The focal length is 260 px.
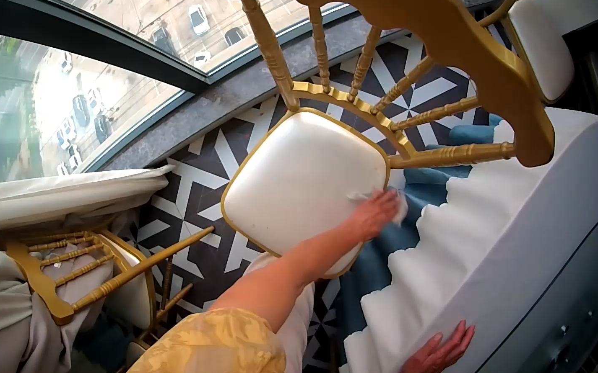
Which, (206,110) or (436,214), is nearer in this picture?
(436,214)

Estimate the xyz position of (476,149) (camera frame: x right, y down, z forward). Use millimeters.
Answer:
(266, -50, 312)

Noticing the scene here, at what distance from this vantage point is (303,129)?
64.0 centimetres

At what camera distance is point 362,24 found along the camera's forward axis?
2.718ft

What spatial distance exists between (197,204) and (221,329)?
41.30 inches

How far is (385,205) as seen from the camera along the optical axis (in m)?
0.61

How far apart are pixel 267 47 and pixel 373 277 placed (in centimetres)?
70.0

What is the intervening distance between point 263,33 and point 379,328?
0.64m

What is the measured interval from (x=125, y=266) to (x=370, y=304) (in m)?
0.73

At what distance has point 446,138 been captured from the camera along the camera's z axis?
0.99m

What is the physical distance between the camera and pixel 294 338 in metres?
0.72

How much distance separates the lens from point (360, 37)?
0.83 m

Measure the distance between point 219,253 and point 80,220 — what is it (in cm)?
68.3

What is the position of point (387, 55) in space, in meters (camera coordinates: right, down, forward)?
(0.397, -0.556, 0.960)

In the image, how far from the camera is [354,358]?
0.59 m

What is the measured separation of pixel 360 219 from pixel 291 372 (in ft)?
1.54

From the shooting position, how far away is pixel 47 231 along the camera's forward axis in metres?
0.51

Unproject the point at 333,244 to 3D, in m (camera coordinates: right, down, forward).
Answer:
(0.063, 0.104, 0.455)

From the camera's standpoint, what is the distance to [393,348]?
439 mm
